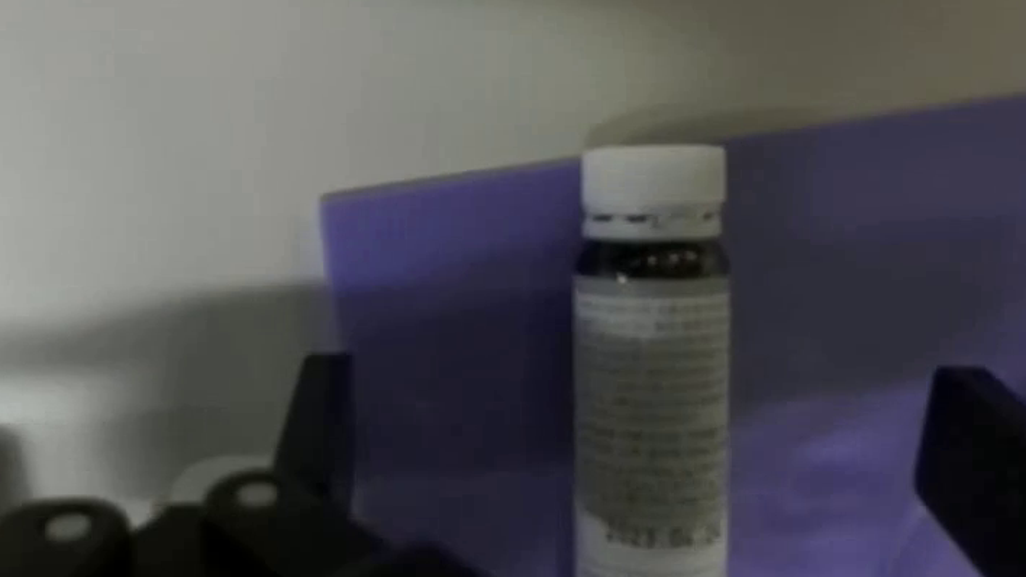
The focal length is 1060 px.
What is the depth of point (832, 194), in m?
0.19
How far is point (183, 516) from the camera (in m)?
0.12
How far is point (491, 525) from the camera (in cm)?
17.8
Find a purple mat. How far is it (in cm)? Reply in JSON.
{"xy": [847, 171], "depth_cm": 19.5}
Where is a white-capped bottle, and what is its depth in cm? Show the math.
Pixel: (651, 376)
Edges: (574, 387), (729, 387)
Size in pixels = 729 - 574 = 155 px
Physical size ≈ 2.4 cm
Distance = focal length × physical size / size in pixels = 1060 × 2.4 / 155 = 16.4 cm
